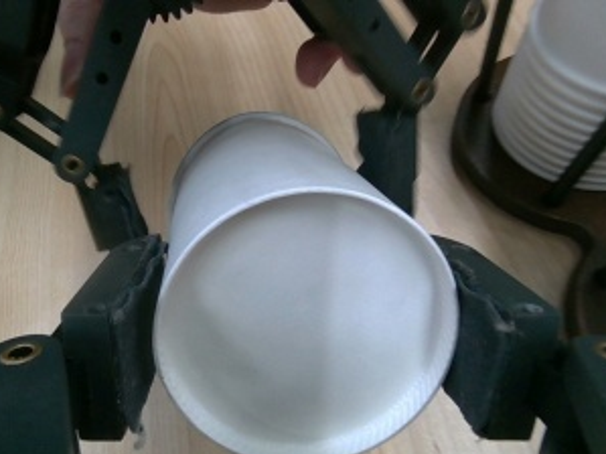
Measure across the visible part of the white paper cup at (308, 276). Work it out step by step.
Real size ≈ 5.0 cm
Edges: (186, 414), (381, 195)
Size in the image = √((381 - 186)² + (414 - 195)²) = 293 px
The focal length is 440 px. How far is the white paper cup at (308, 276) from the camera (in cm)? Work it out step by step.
Distance = focal length × real size / size in the image = 440 × 5.0 / 293 = 7.5 cm
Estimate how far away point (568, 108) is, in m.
0.16
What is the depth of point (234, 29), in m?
0.29
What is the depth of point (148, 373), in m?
0.08
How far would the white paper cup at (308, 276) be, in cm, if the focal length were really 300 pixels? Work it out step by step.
Distance = focal length × real size / size in the image = 300 × 5.0 / 293 = 5.1 cm
